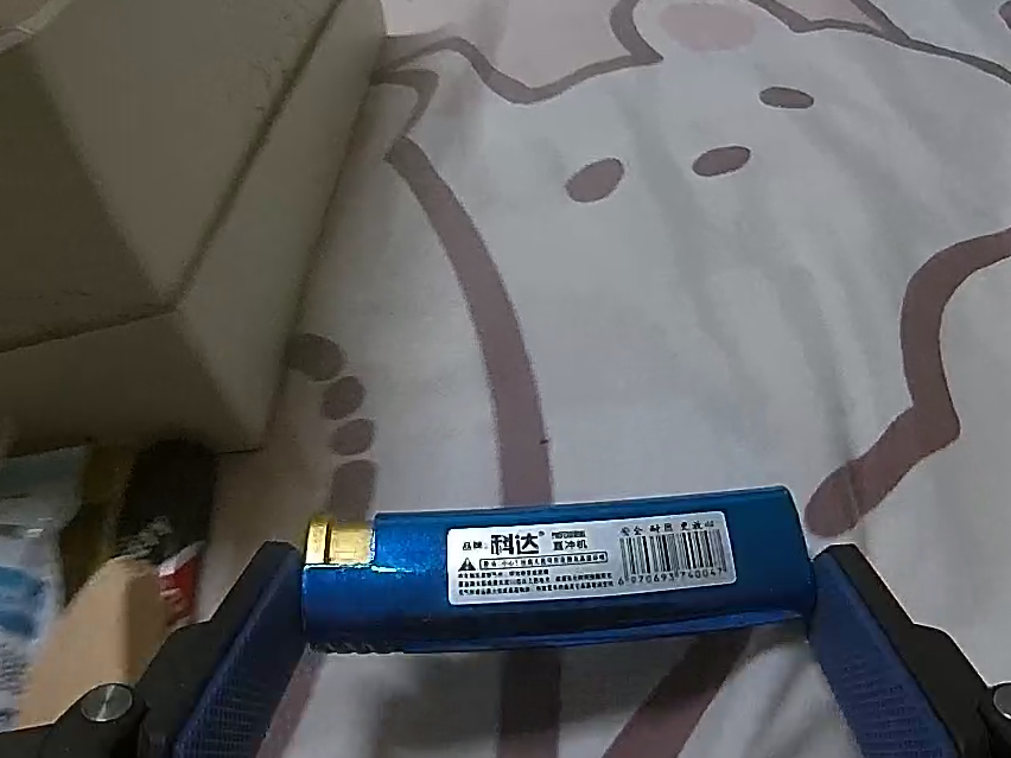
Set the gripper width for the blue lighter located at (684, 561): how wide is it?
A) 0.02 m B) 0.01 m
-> A) 0.02 m
